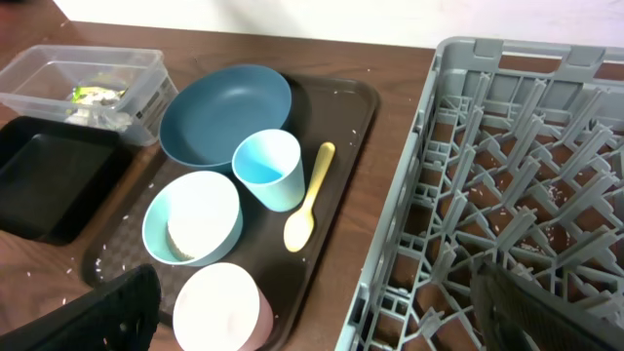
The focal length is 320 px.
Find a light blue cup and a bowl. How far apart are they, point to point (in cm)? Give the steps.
Light blue cup: at (267, 166), depth: about 39.4 cm
Bowl: at (196, 205), depth: about 41.4 cm
Difference in the image plane: about 10.8 cm
Depth difference = 41.4 - 39.4 = 2.0 cm
Total distance = sqrt(difference in the image plane^2 + depth difference^2) = sqrt(10.8^2 + 2.0^2) = 11.0 cm
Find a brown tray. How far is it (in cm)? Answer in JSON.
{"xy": [334, 102], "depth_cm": 49.5}
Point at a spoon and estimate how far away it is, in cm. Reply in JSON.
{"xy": [299, 223], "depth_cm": 38.1}
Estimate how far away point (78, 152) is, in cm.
54.2
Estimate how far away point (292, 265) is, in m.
0.360
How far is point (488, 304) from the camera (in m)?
0.087
